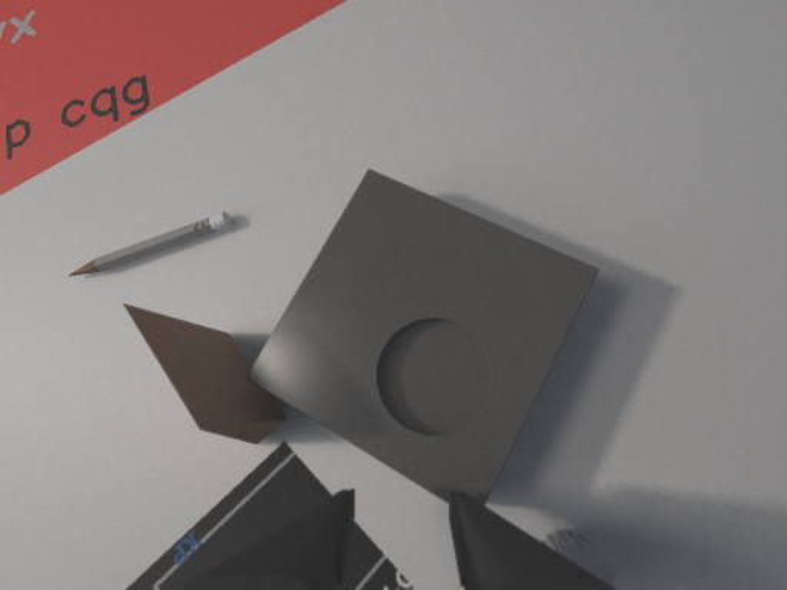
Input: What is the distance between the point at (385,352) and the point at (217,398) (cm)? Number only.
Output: 6.3
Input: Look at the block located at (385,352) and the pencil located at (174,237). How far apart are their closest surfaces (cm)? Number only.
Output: 6.1
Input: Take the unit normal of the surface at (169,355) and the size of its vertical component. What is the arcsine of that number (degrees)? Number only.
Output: 0
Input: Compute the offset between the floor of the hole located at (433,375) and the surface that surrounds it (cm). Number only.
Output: 0.6
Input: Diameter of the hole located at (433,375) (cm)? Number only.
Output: 4.3
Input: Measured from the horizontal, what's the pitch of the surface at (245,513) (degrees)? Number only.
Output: 20
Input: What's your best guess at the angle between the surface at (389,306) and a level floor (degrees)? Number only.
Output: 0
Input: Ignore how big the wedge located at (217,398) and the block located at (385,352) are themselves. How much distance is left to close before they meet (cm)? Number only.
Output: 0.5
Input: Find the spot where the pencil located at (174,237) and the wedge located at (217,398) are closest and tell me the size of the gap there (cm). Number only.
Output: 5.1
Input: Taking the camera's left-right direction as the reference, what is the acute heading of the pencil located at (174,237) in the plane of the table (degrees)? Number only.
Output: 17
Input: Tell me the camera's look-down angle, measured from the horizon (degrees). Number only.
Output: 74
